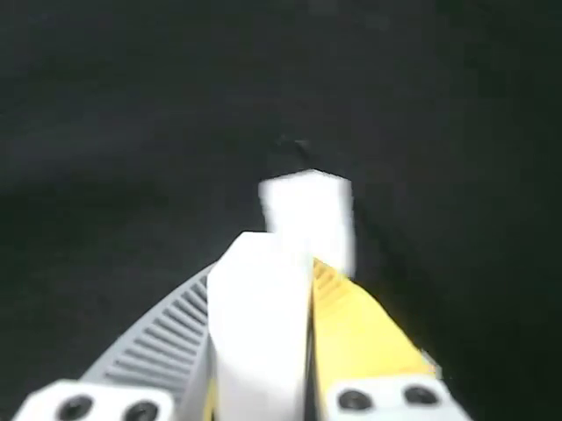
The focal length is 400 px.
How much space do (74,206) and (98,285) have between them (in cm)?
4.3

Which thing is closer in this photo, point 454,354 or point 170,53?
point 454,354

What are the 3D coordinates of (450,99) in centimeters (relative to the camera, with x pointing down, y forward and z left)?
(-5.4, 20.0, -8.9)

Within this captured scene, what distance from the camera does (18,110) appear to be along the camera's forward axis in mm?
214

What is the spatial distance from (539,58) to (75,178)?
0.805ft

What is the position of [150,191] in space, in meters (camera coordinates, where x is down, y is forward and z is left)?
(-0.008, 0.207, 0.063)

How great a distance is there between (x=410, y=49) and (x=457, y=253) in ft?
0.34

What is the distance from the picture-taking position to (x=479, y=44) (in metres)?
0.20

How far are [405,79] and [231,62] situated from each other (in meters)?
0.09

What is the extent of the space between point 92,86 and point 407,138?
0.545ft

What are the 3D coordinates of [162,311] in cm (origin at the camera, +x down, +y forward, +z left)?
(2.6, 10.1, 2.7)

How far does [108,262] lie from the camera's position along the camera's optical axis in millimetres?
205

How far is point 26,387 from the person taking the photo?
201 mm

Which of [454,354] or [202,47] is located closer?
[454,354]

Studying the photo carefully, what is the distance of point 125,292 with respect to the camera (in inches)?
7.98

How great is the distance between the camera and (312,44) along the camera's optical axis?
0.21m

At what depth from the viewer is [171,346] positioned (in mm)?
90

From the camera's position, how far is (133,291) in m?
0.20

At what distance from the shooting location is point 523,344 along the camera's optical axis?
18.7 cm

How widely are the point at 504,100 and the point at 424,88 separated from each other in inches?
1.55
